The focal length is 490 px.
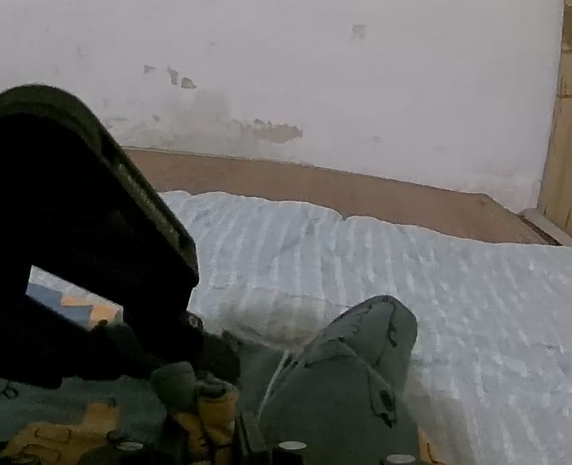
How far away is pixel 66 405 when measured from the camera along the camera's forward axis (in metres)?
0.208

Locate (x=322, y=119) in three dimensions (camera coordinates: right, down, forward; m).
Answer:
(0.108, -0.321, 1.400)

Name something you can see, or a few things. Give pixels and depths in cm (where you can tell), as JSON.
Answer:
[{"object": "pants", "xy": [345, 373]}, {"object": "white wall", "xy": [238, 12], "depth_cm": 133.6}]

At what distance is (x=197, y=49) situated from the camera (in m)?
1.374

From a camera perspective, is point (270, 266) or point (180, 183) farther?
point (180, 183)

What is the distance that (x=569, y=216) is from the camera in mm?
1151

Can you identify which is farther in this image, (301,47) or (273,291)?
(301,47)

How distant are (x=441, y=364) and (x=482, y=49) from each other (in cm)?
124.6

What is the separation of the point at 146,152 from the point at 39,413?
1.202 metres

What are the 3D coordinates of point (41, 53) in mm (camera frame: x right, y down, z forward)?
(-754, -602, 1403)

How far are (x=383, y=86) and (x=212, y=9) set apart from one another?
0.526 metres

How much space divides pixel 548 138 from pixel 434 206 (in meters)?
0.556

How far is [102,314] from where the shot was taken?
0.312m

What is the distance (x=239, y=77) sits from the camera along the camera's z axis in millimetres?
1388

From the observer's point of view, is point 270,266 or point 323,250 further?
point 323,250

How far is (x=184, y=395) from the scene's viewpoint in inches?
4.55

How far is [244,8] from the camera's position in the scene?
1.332 meters

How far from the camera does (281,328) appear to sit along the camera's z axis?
1.113ft
